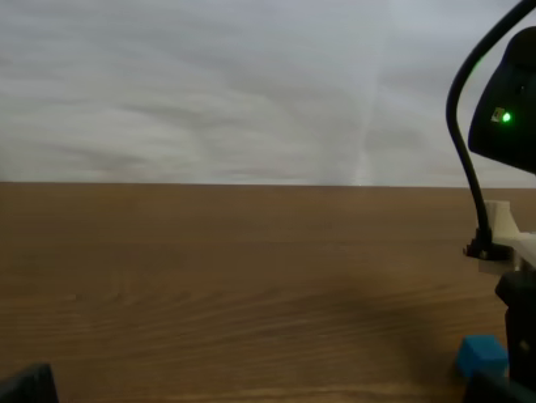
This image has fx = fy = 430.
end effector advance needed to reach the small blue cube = 18.9 cm.
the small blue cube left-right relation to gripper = Right.
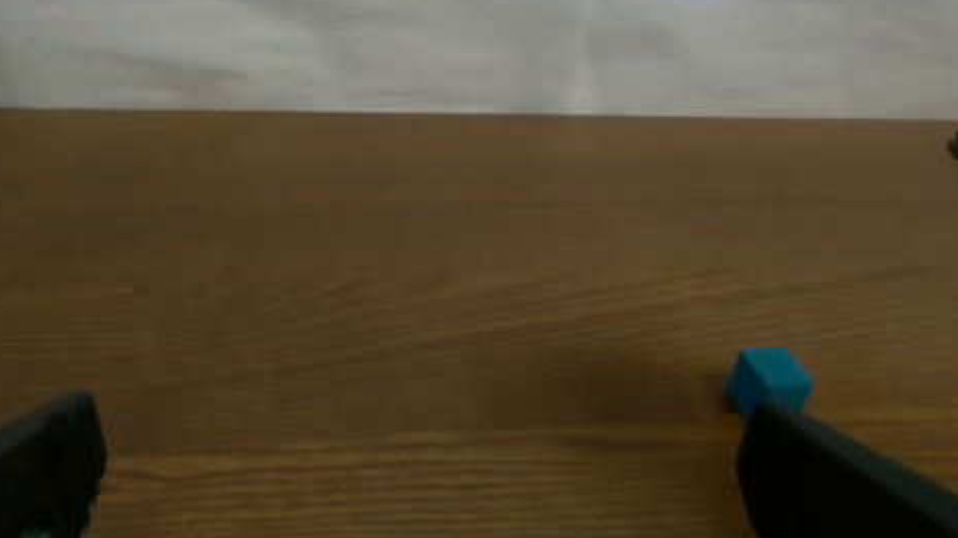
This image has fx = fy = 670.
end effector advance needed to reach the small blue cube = 18.9 cm.
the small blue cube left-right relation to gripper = Right.
